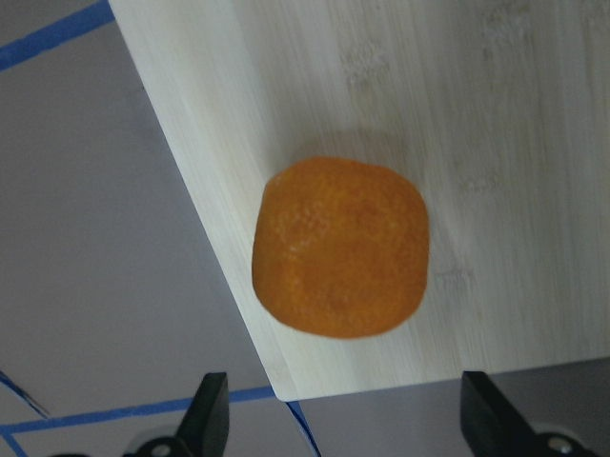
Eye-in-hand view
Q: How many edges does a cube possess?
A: Twelve edges.
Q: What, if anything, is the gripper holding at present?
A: The gripper does not appear to be holding anything.
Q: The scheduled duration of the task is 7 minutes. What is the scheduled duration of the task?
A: The scheduled duration of the task is 7 minutes.
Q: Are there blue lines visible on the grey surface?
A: Yes, there are.
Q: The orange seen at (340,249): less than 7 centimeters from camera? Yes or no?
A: no
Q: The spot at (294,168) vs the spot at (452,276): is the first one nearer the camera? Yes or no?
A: yes
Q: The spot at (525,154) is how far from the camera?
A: Somewhere near 19.8 centimeters.
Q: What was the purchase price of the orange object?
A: The price of the orange object cannot be determined from the photo.
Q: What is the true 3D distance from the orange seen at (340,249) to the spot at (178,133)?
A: approx 11.3 centimeters
